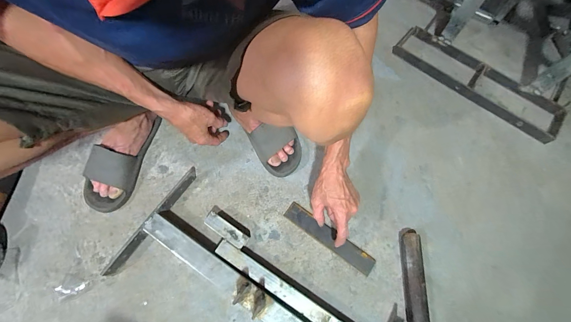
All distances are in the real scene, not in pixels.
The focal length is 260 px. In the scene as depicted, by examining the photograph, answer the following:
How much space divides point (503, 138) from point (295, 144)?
1.759ft

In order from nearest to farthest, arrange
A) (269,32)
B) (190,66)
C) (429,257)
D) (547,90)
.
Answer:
(269,32), (190,66), (429,257), (547,90)

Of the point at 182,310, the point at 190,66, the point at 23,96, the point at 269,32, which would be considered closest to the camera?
the point at 269,32

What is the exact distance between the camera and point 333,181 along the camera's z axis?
480mm

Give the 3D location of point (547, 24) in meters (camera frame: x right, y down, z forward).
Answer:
(0.849, -0.442, 0.833)

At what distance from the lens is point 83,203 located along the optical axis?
55.8 cm

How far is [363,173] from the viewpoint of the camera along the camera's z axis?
0.609m

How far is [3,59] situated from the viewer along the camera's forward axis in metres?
0.320

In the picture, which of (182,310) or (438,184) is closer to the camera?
(182,310)

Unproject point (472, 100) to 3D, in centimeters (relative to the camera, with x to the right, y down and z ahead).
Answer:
(50.9, -16.4, 69.9)

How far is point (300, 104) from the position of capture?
22.6cm

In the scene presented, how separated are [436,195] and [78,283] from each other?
2.546 feet

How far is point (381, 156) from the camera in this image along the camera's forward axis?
63.6cm

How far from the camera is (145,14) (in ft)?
0.767

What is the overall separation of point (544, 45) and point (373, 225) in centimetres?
85.7

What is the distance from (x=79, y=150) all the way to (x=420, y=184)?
0.806 meters

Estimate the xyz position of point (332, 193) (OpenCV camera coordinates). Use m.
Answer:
(0.087, 0.060, 0.475)

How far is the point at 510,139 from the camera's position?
2.139 feet

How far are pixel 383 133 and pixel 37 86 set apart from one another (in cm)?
66.2

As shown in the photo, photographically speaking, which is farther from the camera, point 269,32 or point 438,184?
point 438,184

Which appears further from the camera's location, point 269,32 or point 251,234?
point 251,234

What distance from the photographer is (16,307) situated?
48.0cm

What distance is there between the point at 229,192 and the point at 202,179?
7.1 centimetres
